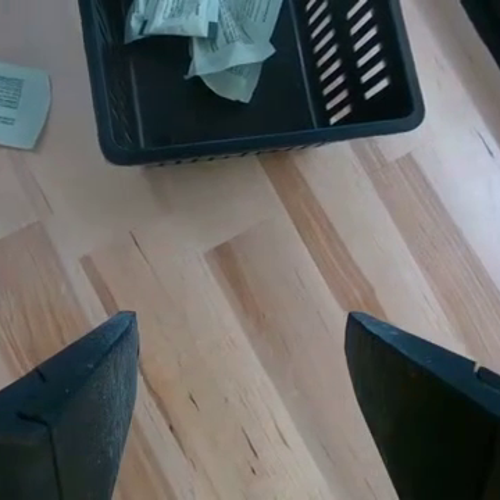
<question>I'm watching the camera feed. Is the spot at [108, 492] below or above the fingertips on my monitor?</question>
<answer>below</answer>
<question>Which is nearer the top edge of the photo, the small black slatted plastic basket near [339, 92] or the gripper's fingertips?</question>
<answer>the small black slatted plastic basket near [339, 92]</answer>
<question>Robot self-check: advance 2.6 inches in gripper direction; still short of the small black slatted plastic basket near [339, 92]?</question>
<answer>yep</answer>
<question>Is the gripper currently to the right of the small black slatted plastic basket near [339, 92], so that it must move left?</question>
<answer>nope</answer>
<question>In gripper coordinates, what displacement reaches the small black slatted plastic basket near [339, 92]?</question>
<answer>right: 1.8 inches; up: 2.0 inches; forward: 4.3 inches</answer>
